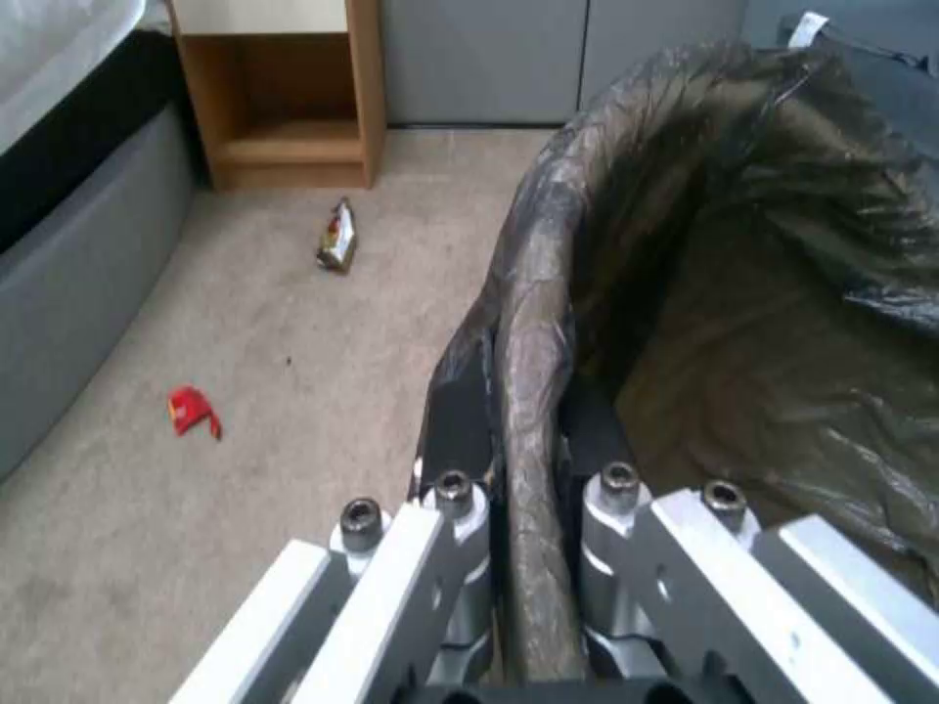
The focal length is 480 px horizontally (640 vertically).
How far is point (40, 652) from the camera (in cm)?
53.0
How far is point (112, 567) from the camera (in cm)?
59.3
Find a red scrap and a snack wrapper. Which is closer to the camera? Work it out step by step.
Red scrap: pixel (193, 411), depth: about 74.6 cm
Snack wrapper: pixel (337, 238), depth: about 103.6 cm
Comparison: 74.6 < 103.6
Closer to the camera: red scrap
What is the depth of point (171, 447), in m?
0.713
